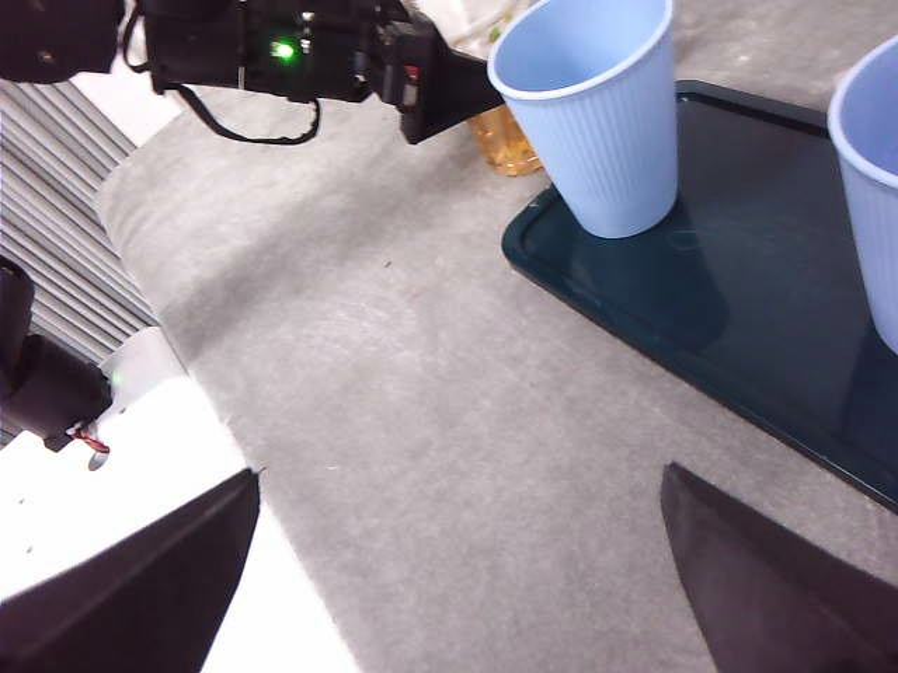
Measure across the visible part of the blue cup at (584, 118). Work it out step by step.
Real size ≈ 7.4 cm
Edge pixels: (518, 120), (675, 116)
Apparent size = √((675 - 518)² + (120 - 116)²) = 157 px
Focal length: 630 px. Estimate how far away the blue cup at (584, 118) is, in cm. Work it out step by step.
Depth = focal length · real size / apparent size = 630 · 7.4 / 157 = 29.7 cm
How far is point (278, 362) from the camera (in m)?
0.421
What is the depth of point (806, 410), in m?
0.256
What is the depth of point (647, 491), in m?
0.268
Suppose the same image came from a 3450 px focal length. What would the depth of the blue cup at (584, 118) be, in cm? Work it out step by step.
Depth = focal length · real size / apparent size = 3450 · 7.4 / 157 = 162.6 cm
